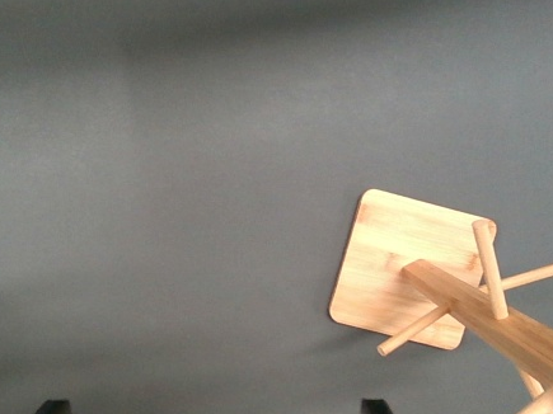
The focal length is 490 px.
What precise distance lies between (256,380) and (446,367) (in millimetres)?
235

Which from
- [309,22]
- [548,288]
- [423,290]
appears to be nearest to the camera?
[423,290]

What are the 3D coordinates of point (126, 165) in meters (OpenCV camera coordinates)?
(-0.175, -0.048, 0.567)

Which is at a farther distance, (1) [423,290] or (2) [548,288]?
(2) [548,288]

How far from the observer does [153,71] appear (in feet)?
1.849

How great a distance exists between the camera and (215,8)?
565 millimetres

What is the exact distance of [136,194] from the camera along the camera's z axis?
56.9 cm

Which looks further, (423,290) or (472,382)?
(472,382)

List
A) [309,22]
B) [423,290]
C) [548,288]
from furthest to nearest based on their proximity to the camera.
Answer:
[548,288], [309,22], [423,290]

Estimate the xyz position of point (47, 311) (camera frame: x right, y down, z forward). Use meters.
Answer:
(-0.277, 0.127, 0.569)

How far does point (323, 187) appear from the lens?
23.00 inches

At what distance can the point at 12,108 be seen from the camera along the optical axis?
0.554 metres

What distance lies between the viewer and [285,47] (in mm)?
573

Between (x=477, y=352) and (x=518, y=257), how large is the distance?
0.411ft

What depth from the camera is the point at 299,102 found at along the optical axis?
577mm

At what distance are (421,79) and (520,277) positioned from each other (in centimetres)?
25.6

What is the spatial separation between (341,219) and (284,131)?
12.2 cm

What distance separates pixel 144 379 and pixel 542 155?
1.782 ft

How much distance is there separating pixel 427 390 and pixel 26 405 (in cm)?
50.0

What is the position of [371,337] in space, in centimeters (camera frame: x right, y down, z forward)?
(11.6, 15.9, 59.9)

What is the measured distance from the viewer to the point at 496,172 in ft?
1.959

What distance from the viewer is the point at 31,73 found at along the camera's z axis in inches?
21.80
